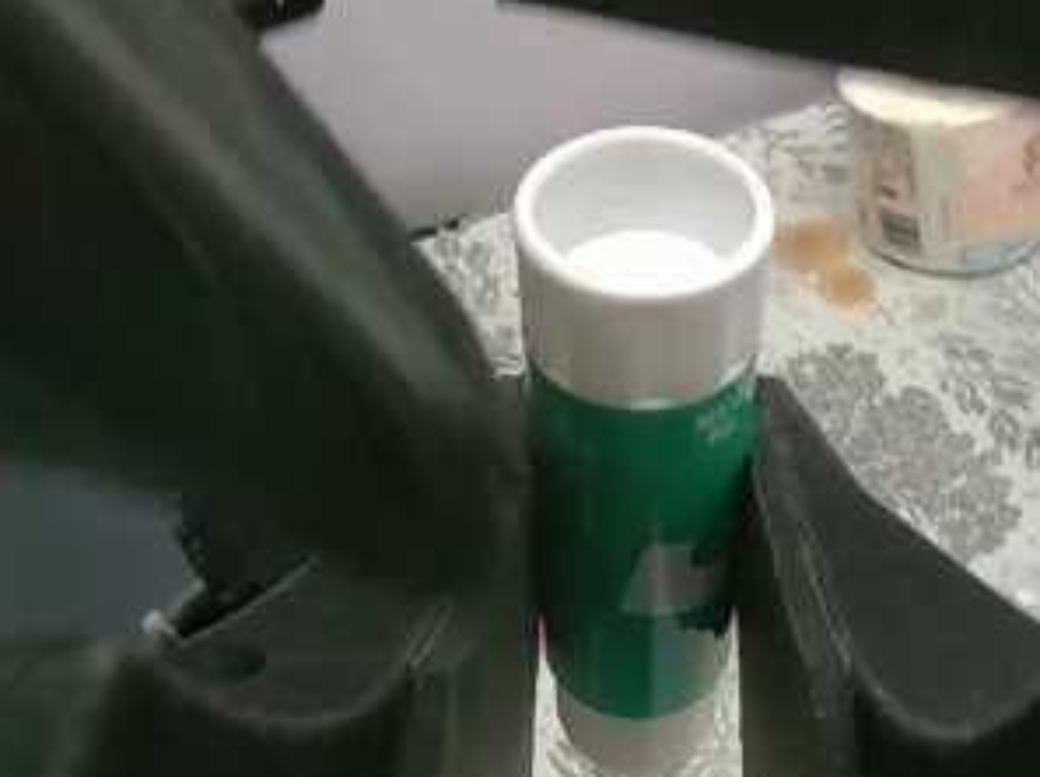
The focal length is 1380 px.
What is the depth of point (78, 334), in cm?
7.3
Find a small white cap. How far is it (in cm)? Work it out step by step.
Location: (639, 754)
Edges: (567, 739), (700, 742)
Size in the image = √((700 - 567)² + (742 - 739)²) = 133 px
Real size ≈ 1.4 cm
Distance from the camera = focal length · real size / size in the image = 1380 · 1.4 / 133 = 14.5 cm
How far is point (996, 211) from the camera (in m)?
0.709
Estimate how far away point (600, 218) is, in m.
0.110
